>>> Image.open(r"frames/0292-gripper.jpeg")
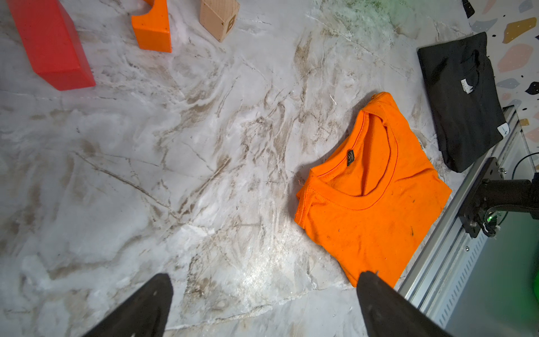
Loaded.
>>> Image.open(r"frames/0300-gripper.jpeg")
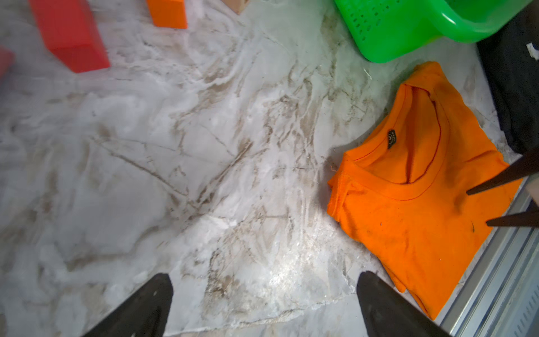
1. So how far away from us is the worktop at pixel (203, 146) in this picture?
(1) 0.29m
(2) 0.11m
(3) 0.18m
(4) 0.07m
3
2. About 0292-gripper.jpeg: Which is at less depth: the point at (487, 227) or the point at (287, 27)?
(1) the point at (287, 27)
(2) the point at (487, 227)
1
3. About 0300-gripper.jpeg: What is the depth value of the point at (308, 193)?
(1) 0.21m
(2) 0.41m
1
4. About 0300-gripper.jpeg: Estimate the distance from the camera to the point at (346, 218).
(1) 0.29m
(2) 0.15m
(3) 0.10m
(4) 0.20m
4
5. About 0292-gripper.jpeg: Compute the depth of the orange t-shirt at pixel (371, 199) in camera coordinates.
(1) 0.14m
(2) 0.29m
2
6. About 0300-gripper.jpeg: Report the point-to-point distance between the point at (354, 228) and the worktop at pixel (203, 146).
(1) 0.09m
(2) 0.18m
2
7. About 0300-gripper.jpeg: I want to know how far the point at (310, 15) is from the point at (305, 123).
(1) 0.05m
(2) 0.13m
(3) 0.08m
2
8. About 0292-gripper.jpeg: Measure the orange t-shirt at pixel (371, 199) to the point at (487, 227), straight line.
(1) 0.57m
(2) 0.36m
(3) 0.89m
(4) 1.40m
2
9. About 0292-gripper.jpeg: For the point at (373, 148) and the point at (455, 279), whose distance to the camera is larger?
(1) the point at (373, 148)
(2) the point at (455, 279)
2
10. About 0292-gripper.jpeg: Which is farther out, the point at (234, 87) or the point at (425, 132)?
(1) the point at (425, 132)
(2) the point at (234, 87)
1
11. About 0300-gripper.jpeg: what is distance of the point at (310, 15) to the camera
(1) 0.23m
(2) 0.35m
1
